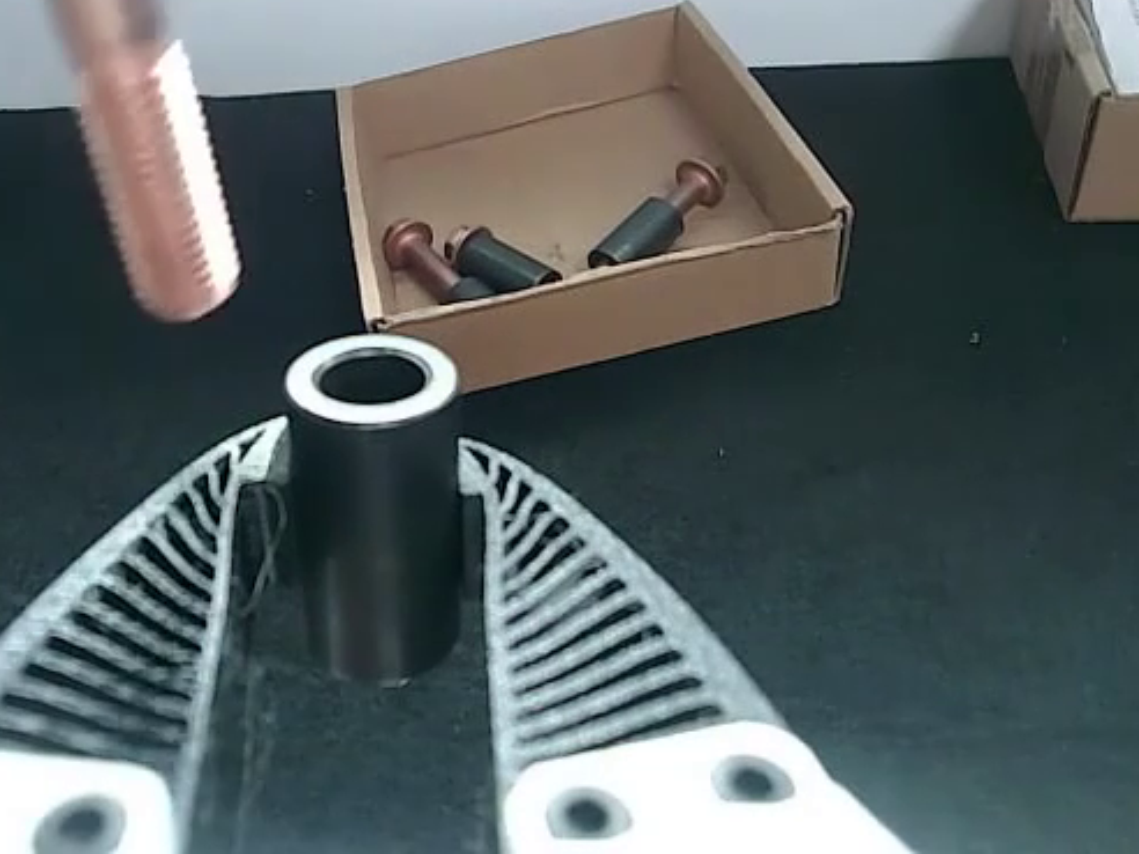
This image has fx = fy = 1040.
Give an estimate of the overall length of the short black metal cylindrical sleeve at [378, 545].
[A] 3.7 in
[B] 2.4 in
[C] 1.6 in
C
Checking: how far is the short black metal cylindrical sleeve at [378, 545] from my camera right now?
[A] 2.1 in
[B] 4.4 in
B
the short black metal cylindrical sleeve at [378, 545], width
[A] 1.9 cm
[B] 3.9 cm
A
